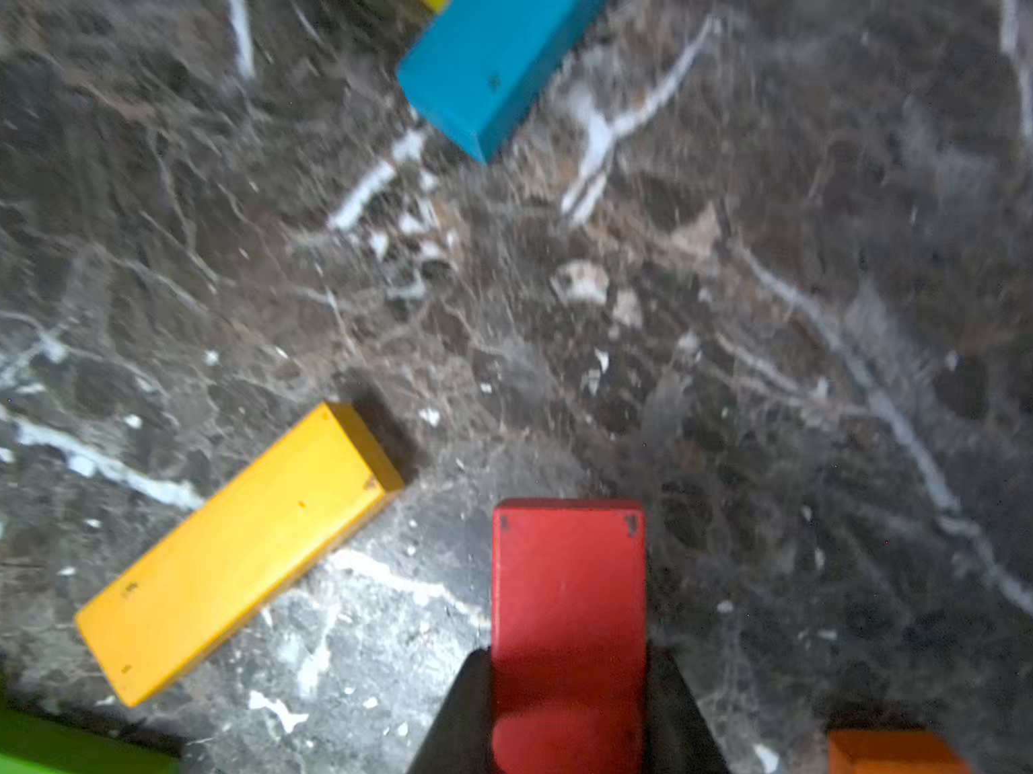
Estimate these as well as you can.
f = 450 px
A grasp on the long yellow bar near (239, 551) requires a jaw opening of about 31 mm.
